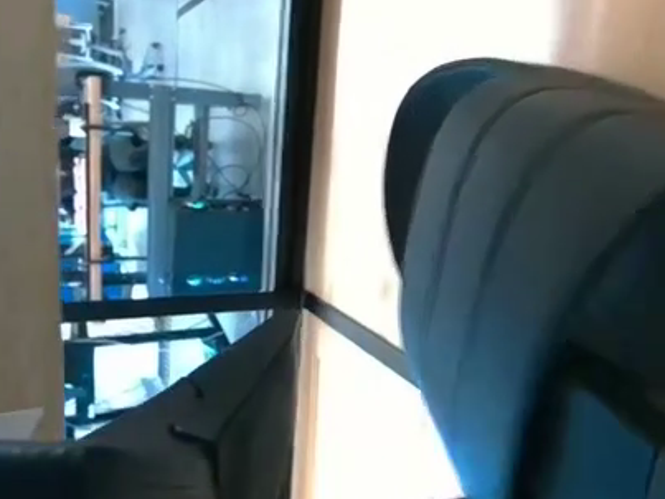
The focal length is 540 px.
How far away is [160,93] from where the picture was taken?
2617 millimetres

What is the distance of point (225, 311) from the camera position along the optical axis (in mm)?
344

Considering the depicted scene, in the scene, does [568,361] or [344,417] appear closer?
[568,361]

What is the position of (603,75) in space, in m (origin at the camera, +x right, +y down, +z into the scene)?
(0.078, -0.050, 0.150)

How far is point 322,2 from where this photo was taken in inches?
12.67

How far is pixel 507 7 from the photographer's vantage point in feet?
0.60

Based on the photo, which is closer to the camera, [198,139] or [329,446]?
[329,446]

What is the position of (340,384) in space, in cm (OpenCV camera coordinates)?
(0.5, 7.7, 30.6)

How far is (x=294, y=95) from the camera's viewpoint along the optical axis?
1.070 feet

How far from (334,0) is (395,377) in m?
0.21

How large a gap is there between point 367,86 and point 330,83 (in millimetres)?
44

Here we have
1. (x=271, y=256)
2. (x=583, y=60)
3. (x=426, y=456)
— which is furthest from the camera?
(x=271, y=256)

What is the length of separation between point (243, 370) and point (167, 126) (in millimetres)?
2711

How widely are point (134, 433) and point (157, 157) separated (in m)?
2.70

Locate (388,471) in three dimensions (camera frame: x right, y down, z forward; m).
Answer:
(0.028, 0.108, 0.260)

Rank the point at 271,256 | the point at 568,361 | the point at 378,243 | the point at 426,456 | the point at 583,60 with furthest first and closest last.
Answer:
the point at 271,256
the point at 378,243
the point at 426,456
the point at 583,60
the point at 568,361

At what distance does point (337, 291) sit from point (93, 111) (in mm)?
2535

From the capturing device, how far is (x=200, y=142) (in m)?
2.65

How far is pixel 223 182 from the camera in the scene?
2676 mm

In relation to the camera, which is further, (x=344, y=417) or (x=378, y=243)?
(x=344, y=417)

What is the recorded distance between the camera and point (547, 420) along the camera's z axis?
79 mm

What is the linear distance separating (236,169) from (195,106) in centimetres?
36.5

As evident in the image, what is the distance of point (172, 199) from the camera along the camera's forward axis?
8.496 ft
